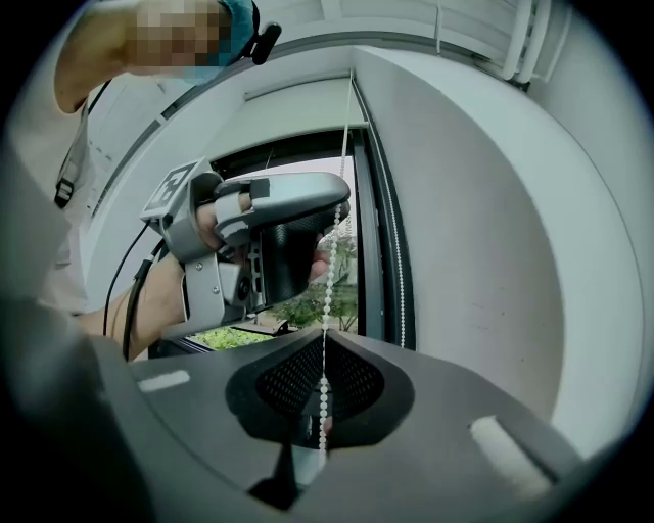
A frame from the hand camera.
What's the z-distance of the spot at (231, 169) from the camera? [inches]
23.3 in.
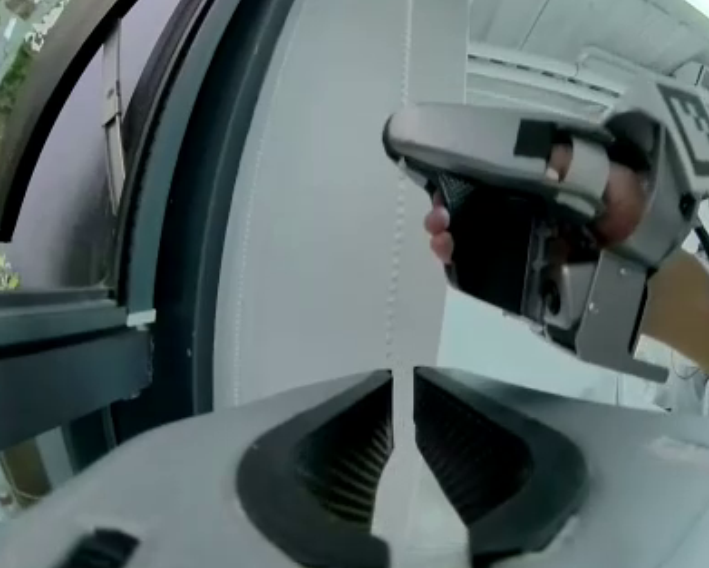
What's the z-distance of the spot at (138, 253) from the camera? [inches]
8.1 in.
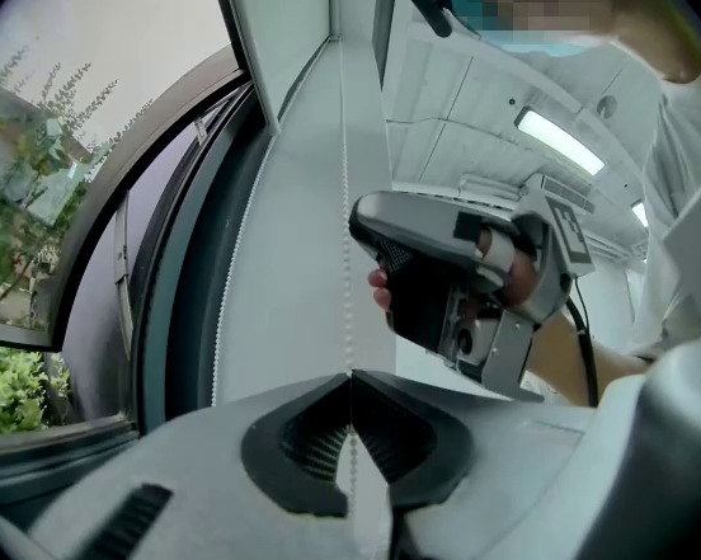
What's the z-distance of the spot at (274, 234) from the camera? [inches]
10.1 in.
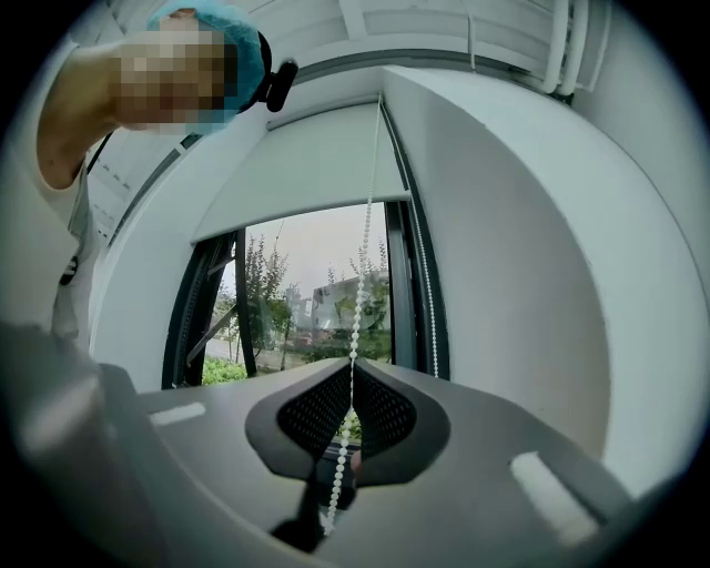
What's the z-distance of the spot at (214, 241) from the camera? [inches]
20.8 in.
